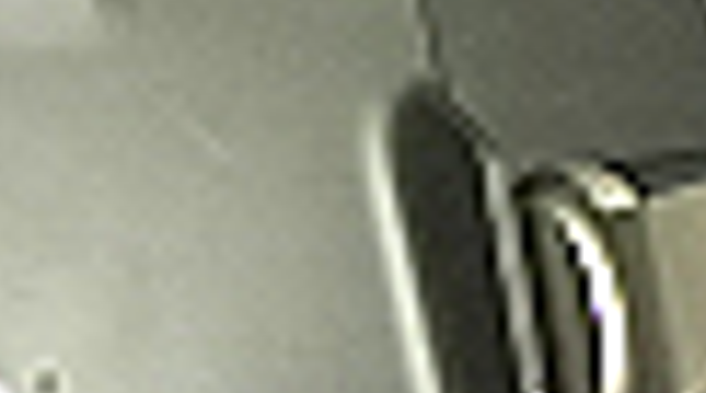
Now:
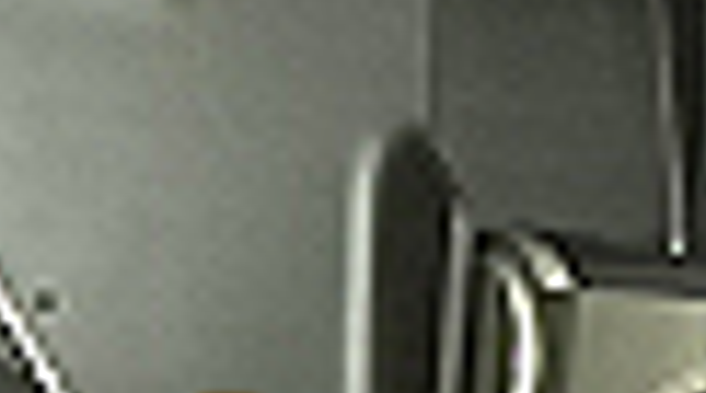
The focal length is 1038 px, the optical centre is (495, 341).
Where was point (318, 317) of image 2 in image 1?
[363, 325]
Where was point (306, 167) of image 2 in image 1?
[306, 159]
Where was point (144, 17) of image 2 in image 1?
[83, 40]
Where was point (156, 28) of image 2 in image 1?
[99, 50]
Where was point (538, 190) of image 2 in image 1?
[580, 116]
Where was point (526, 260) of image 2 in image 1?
[581, 190]
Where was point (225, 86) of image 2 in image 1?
[191, 93]
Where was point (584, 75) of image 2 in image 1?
out of view
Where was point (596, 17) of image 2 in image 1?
out of view
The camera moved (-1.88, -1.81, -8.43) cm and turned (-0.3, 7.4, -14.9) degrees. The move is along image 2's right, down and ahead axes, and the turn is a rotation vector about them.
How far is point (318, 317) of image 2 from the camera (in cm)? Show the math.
In image 1: (363, 325)
Lens distortion: small
Corrected for the turn = (363, 325) rotated by (0.3, -7.4, 14.9) degrees = (235, 267)
Parallax in x = 235 - 318 = -83 px
Pixels from centre = 235 - 495 = -260 px
Depth = (focal length × move right - pixels from centre × move ahead) / parallax = (1038 × (-1.88) - (-260) × (-8.43)) / (-83) = (-1951.44 - 2191.8) / (-83) = -4143.24 / (-83) = 49.9 cm
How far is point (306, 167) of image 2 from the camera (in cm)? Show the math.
In image 1: (306, 159)
Lens distortion: small
Corrected for the turn = (306, 159) rotated by (0.3, -7.4, 14.9) degrees = (221, 87)
Parallax in x = 221 - 306 = -85 px
Pixels from centre = 221 - 495 = -274 px
Depth = (focal length × move right - pixels from centre × move ahead) / parallax = (1038 × (-1.88) - (-274) × (-8.43)) / (-85) = (-1951.44 - 2309.82) / (-85) = -4261.26 / (-85) = 50.1 cm
